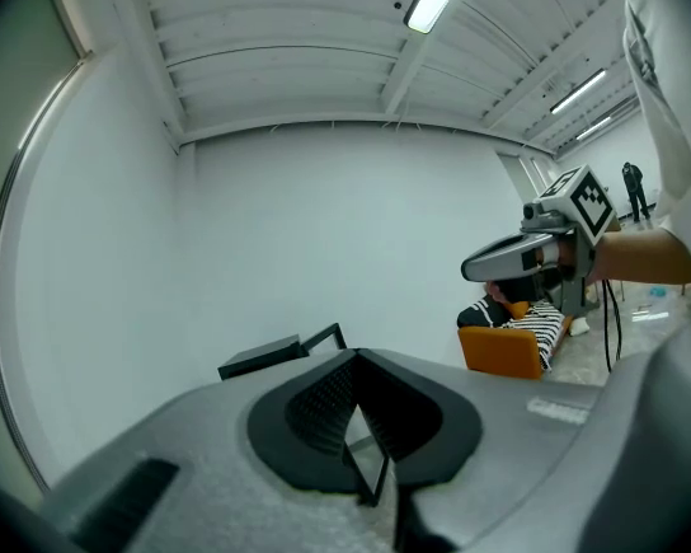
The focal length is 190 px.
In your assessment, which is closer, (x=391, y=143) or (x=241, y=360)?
(x=241, y=360)

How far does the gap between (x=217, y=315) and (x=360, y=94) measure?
2286 mm

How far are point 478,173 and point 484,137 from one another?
4.141ft

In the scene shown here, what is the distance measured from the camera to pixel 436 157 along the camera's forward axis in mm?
1900

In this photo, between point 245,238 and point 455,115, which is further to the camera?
point 455,115

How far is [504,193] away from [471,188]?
0.864 metres

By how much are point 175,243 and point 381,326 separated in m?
1.547

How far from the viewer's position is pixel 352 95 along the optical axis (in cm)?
141.2

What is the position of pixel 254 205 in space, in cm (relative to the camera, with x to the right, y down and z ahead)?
(-67.4, -51.6, 127.8)

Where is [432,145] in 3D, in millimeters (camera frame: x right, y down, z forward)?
(1084, -1608, 1928)

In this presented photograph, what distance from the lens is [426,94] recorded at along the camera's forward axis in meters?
1.567

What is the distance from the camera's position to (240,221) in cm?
123.5

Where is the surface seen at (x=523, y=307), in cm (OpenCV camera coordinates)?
(172.0, 33.5, 145.2)

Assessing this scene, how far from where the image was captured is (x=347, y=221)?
1.444 meters

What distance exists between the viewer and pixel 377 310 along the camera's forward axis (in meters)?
1.386

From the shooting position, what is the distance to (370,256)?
56.82 inches

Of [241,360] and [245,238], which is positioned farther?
[245,238]

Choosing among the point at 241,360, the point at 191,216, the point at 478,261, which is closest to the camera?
the point at 478,261

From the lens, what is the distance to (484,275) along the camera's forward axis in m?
0.184

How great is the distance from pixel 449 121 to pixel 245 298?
10.238ft

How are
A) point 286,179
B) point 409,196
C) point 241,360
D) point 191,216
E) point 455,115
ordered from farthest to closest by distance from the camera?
point 455,115 → point 409,196 → point 286,179 → point 191,216 → point 241,360

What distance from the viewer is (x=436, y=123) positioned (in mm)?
1894

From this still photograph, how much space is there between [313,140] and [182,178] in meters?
1.172
